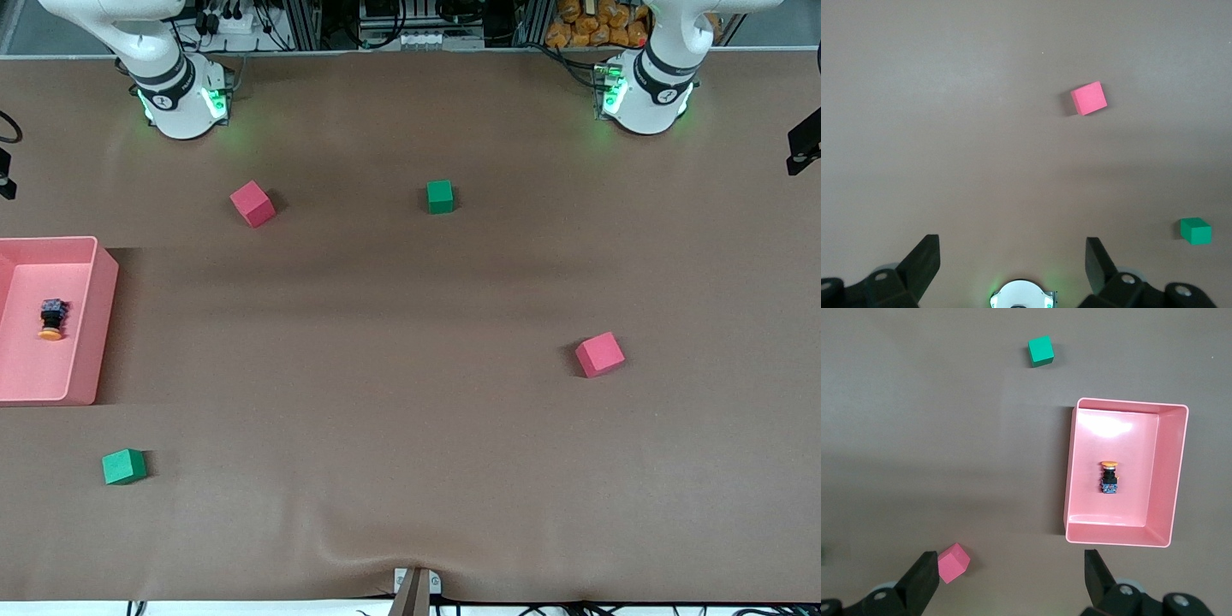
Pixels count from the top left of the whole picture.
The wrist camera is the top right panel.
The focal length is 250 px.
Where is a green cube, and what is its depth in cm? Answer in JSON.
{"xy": [1195, 231], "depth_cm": 63.1}
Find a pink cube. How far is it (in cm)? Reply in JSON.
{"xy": [1088, 98], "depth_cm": 55.8}
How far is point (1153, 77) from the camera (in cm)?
59.7
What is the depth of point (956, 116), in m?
0.637
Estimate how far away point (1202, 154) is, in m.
0.636
